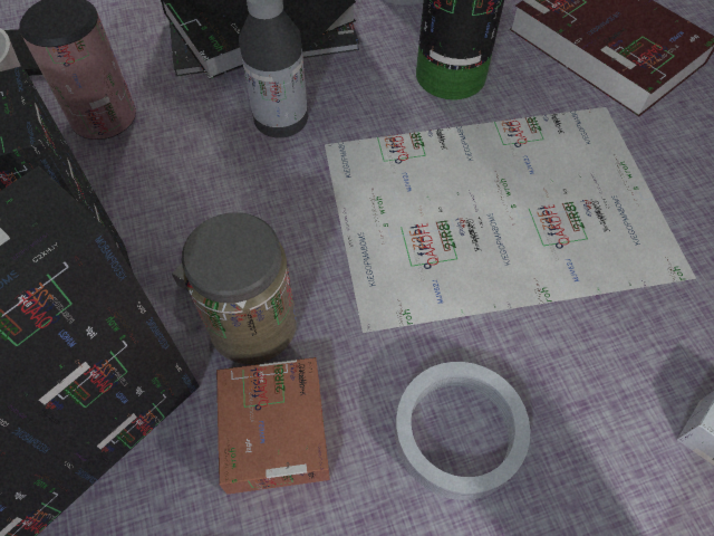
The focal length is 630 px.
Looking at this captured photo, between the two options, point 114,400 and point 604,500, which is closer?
point 114,400

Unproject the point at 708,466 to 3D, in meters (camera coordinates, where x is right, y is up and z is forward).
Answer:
(0.262, -0.147, 0.472)

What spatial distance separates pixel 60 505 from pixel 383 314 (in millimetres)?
278

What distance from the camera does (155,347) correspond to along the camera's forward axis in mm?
415

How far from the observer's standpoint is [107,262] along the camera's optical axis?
329mm

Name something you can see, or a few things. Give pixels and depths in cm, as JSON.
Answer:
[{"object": "bottle", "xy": [273, 69], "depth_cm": 56.3}, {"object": "can", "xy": [79, 66], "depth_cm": 55.6}, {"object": "box", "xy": [270, 426], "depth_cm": 45.3}]

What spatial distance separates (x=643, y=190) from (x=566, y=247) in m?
0.107

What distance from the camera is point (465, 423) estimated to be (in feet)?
1.600

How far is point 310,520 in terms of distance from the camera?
45.1 centimetres

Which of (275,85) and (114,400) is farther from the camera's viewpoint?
(275,85)

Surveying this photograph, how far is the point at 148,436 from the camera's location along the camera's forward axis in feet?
1.581

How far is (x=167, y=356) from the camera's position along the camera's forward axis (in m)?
0.435

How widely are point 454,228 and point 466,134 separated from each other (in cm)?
11.7

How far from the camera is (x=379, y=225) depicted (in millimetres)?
583

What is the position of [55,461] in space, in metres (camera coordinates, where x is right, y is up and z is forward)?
(-0.193, -0.124, 0.405)

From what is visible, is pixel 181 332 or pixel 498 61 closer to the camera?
pixel 181 332

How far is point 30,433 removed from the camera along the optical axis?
367 millimetres

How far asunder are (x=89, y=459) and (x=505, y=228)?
390mm
